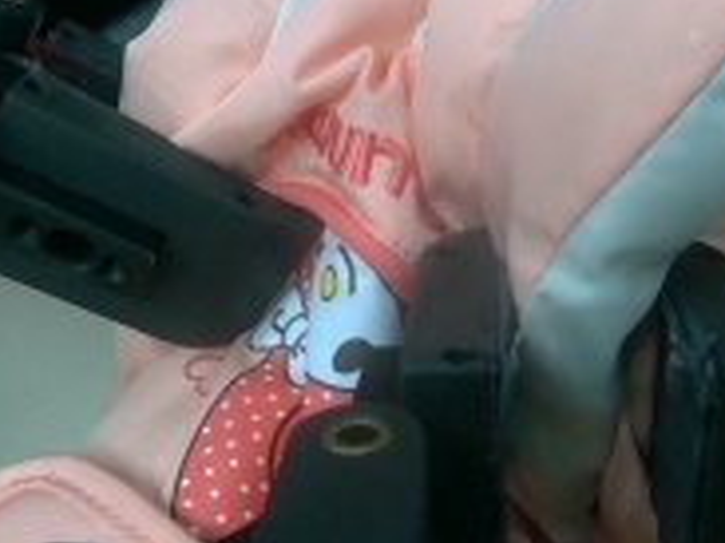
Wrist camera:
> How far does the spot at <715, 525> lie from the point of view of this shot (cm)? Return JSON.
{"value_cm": 7.4}
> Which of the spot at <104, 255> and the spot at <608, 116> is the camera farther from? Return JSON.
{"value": "spot at <104, 255>"}
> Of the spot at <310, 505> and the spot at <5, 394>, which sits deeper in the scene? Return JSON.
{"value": "spot at <5, 394>"}
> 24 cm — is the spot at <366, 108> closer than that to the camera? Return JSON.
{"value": true}
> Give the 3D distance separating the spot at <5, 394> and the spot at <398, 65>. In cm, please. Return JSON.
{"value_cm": 17.3}
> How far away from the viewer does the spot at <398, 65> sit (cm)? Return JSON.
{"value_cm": 10.1}
